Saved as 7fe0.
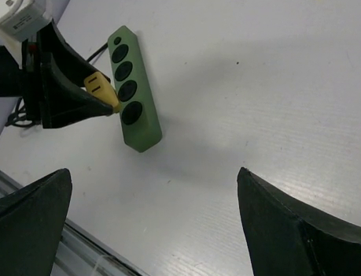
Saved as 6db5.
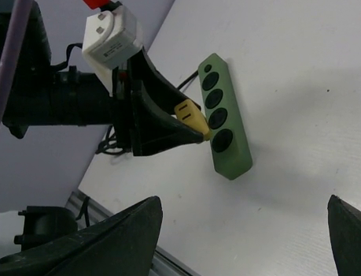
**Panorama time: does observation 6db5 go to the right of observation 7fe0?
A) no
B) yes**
A

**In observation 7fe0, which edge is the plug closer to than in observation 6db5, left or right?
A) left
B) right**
A

